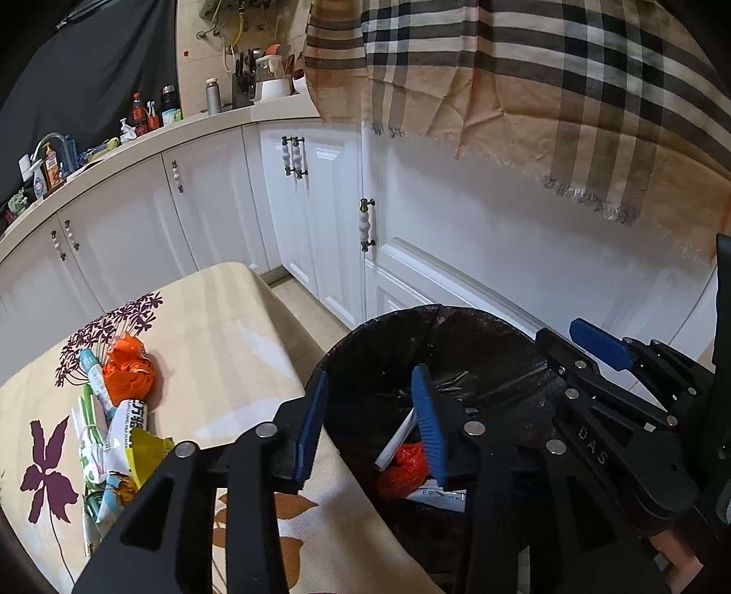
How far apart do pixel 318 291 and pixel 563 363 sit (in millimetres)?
908

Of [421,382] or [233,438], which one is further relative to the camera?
[233,438]

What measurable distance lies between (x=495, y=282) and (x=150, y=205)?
1011 mm

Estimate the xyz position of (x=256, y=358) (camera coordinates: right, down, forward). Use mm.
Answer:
(-77, 35, 176)

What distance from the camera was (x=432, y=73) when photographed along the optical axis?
0.764ft

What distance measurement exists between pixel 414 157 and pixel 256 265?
0.914 metres

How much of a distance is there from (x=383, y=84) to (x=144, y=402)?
17.20 inches

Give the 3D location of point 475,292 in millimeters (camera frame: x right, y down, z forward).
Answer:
(173, -23, 433)

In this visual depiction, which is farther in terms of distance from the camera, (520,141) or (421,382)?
(520,141)

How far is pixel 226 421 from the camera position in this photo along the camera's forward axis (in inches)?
5.55

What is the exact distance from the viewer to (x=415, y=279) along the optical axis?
534mm

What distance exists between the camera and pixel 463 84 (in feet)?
0.698

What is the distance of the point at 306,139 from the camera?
596 millimetres

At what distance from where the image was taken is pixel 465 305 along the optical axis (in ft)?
1.510

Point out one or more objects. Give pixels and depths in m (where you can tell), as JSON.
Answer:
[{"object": "cream floral cloth", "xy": [219, 347], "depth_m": 0.183}, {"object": "crumpled orange bag", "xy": [127, 370]}, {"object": "black bag", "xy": [485, 334], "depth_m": 0.309}, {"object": "yellow wrapper", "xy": [146, 452]}, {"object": "light tube", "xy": [96, 379]}, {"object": "checked cloth", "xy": [526, 91], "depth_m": 0.177}]

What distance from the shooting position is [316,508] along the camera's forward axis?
0.354 ft

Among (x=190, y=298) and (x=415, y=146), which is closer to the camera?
(x=190, y=298)

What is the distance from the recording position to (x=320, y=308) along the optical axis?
1085 mm
